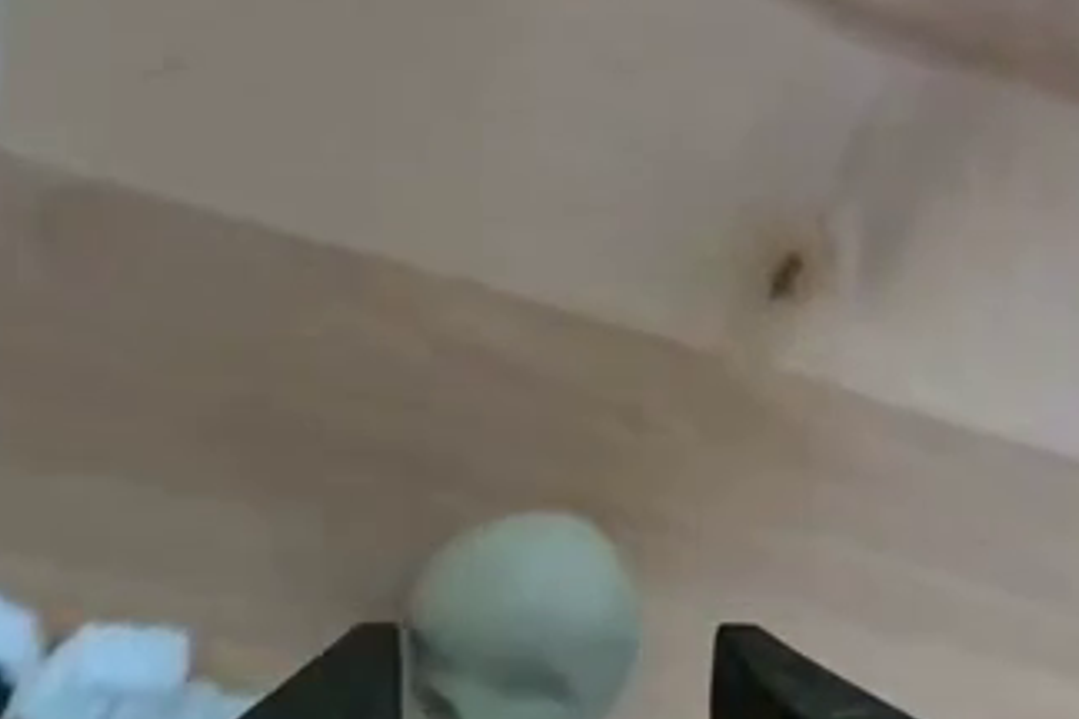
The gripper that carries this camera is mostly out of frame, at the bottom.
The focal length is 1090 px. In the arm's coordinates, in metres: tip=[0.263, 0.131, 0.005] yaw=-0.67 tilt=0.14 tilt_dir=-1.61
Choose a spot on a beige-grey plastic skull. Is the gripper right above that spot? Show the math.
Beige-grey plastic skull: pixel (524, 660)
Where the gripper would land: (573, 652)
Error right in the picture ≈ -0.005 m
Error up in the picture ≈ 0.000 m
Picture right, in the arm's axes = (cos(yaw), sin(yaw)) = (cos(-0.67), sin(-0.67)) = (0.784, -0.621)
Picture up, in the arm's axes = (-sin(yaw), cos(yaw)) = (0.621, 0.784)
Move = error right × picture right + error up × picture up = -0.005 × (0.784, -0.621) + 0.000 × (0.621, 0.784) = (-0.004, 0.003) m
New position = tip + move = (0.263, 0.131) + (-0.004, 0.003) = (0.259, 0.134) m
Length of the move = √((-0.004)² + 0.003²) = 0.005 m
Lined up (within 0.02 m)? 0.005 < 0.02, so yes
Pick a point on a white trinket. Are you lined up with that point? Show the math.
White trinket: pixel (68, 700)
Where the gripper would land: (573, 652)
Error right in the picture ≈ -0.050 m
Error up in the picture ≈ 0.001 m
Picture right, in the arm's axes = (cos(yaw), sin(yaw)) = (cos(-0.67), sin(-0.67)) = (0.784, -0.621)
Picture up, in the arm's axes = (-sin(yaw), cos(yaw)) = (0.621, 0.784)
Move = error right × picture right + error up × picture up = -0.050 × (0.784, -0.621) + 0.001 × (0.621, 0.784) = (-0.039, 0.032) m
New position = tip + move = (0.263, 0.131) + (-0.039, 0.032) = (0.224, 0.163) m
Length of the move = √((-0.039)² + 0.032²) = 0.050 m
Lined up (within 0.02 m)? 0.050 ≥ 0.02, so no
